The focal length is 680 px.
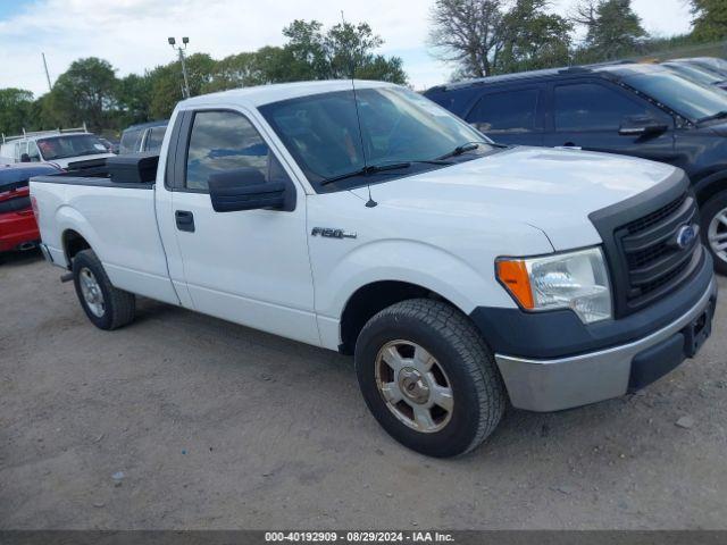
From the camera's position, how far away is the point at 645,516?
2.93 m

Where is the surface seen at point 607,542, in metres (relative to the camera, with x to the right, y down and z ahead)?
(1.00, 1.11, 2.80)

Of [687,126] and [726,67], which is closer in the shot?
[687,126]

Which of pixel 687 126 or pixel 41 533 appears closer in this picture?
pixel 41 533

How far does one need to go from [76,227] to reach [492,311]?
14.1ft

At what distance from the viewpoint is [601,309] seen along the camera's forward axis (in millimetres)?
2951

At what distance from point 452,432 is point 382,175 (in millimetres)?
1461

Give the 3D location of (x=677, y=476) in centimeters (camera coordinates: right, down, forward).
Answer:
(146, 95, 317)

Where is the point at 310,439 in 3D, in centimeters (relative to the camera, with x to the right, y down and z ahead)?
(-30, 95, 388)

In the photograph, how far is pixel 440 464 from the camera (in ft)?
11.4

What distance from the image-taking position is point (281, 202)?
3805 millimetres

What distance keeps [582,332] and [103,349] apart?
4296mm

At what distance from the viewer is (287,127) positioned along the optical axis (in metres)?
4.05

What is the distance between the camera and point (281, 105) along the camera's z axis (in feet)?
13.8

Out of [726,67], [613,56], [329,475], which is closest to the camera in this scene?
[329,475]

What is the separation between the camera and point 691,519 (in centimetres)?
288

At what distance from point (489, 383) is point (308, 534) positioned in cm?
107

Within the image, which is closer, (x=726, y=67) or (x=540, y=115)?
(x=540, y=115)

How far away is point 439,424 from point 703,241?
12.1 ft

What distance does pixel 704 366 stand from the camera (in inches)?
165

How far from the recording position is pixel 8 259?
10672mm

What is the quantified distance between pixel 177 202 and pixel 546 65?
31.2 m

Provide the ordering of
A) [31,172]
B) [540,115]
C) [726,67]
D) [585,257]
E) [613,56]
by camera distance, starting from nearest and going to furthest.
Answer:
[585,257]
[540,115]
[31,172]
[726,67]
[613,56]
